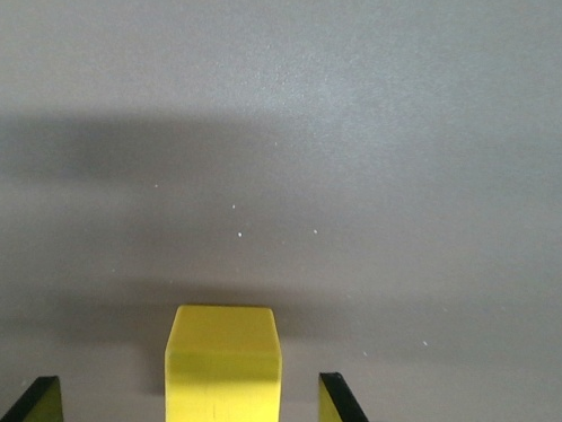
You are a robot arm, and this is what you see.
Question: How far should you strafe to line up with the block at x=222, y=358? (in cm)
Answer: 1.2 centimetres to the right, approximately.

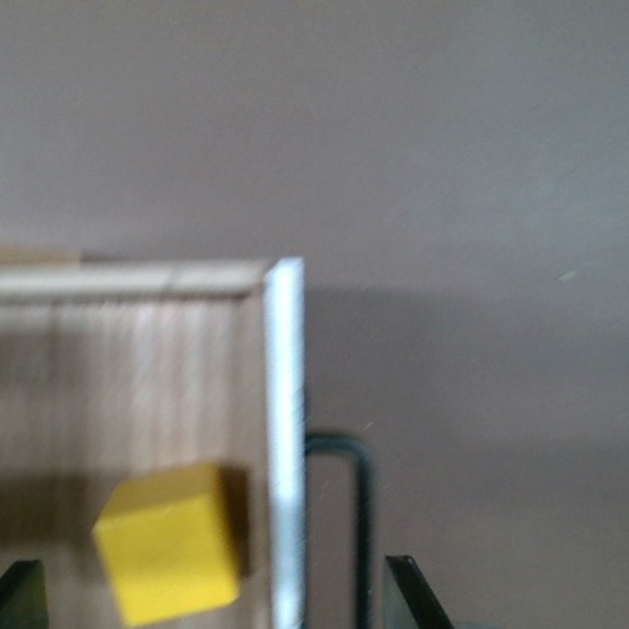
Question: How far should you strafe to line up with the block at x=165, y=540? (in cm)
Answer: 2.2 centimetres to the left, approximately.

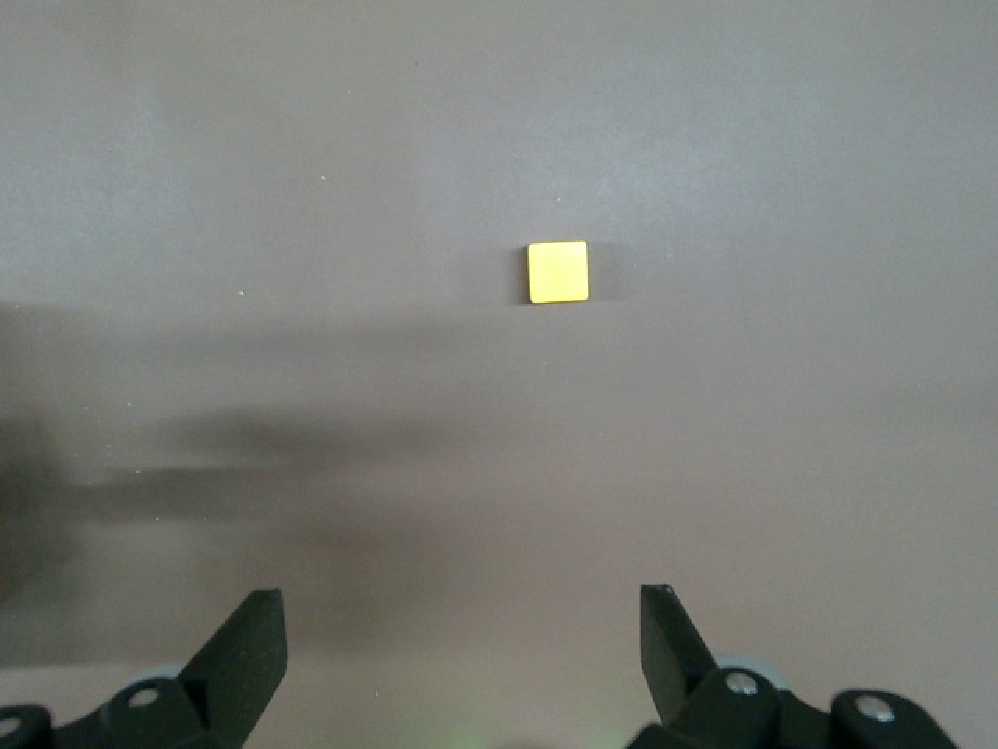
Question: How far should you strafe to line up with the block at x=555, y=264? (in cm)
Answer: 6.0 centimetres to the right, approximately.

